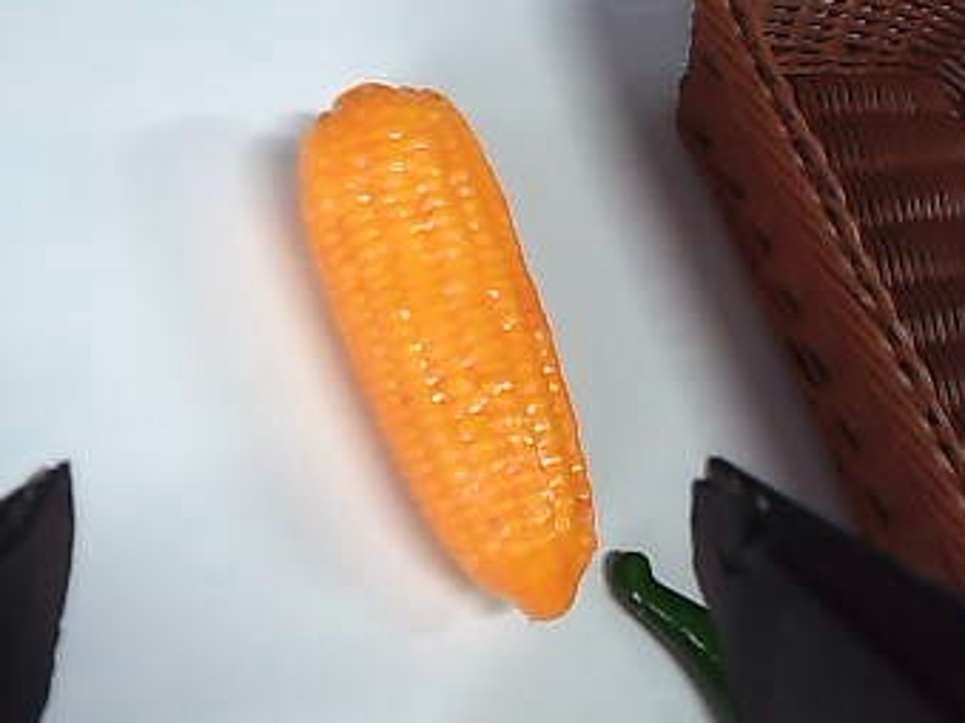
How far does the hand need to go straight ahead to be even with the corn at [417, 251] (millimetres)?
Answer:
173 mm
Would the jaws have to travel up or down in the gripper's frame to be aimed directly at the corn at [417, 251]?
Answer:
down
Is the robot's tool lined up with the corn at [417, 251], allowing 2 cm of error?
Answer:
no
